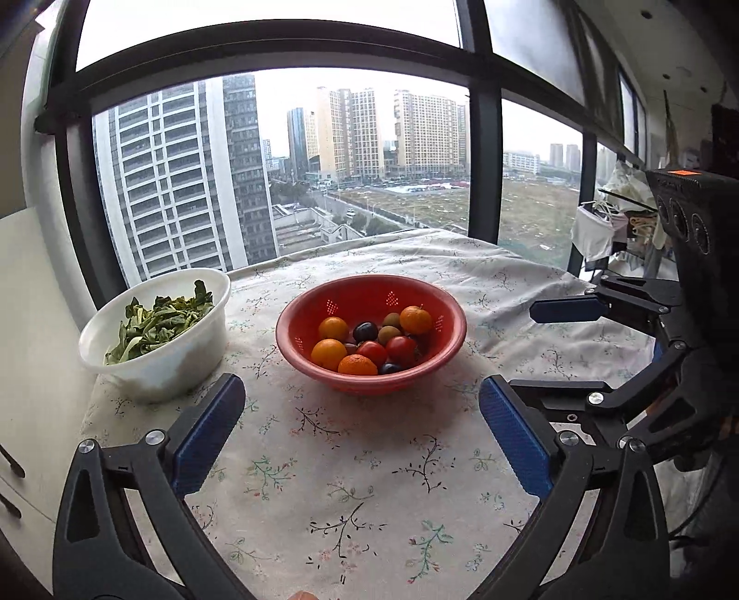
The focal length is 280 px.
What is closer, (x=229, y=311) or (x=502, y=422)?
(x=502, y=422)

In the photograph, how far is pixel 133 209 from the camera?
1.514ft

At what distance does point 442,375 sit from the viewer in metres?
0.33

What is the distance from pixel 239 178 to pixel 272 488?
24.13 inches

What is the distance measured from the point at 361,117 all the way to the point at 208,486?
805 mm

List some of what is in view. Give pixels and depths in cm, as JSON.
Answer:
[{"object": "orange", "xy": [329, 353], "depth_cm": 32.5}, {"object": "bench", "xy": [351, 485], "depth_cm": 21.3}, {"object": "red colander", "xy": [370, 383], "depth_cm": 24.3}]

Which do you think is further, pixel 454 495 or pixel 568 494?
pixel 454 495

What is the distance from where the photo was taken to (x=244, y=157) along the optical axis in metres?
0.56

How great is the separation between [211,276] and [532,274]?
607 mm

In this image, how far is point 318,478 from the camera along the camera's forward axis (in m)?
0.22

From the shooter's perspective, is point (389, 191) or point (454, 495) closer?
point (454, 495)

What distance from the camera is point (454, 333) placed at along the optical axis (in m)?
0.30

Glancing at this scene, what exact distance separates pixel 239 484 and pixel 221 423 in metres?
0.19

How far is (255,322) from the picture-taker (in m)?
0.46

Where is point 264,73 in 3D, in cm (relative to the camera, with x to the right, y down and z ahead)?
(-21.8, -50.6, 47.0)

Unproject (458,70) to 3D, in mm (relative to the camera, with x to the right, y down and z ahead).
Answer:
(297, -689, 628)

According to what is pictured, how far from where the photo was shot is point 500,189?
94.0cm

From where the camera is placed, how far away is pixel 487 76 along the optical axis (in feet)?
2.25
